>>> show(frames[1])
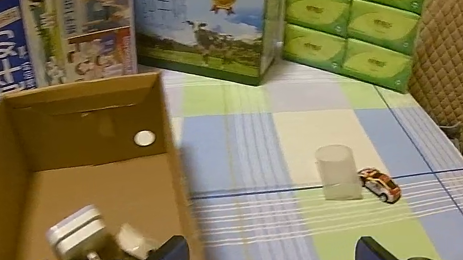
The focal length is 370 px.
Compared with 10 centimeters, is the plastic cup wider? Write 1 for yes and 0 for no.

0

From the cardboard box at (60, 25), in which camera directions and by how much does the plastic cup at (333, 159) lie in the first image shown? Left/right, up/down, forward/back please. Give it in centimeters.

41.9 right, 21.1 down and 0.6 forward

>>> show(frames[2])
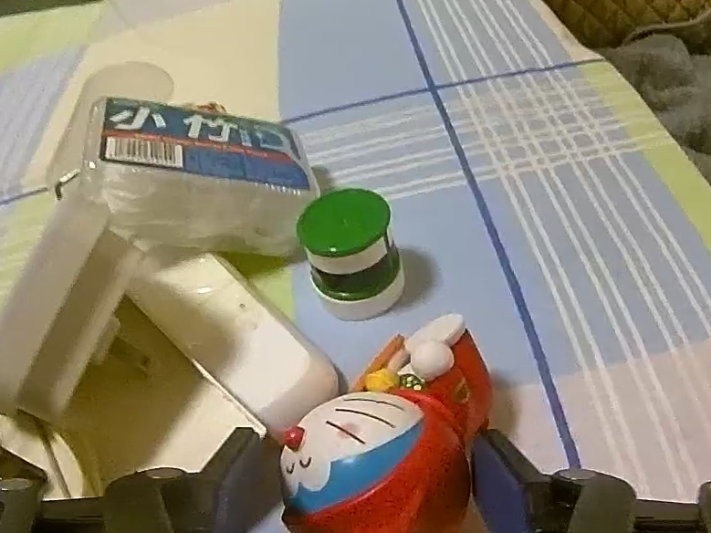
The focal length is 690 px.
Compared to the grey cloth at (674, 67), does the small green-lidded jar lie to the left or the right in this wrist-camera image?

left

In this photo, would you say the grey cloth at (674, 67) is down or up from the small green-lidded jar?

up

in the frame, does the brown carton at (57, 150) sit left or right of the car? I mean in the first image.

left

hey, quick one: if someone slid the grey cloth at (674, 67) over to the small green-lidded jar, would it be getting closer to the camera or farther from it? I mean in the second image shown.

closer

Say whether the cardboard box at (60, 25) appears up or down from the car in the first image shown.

up

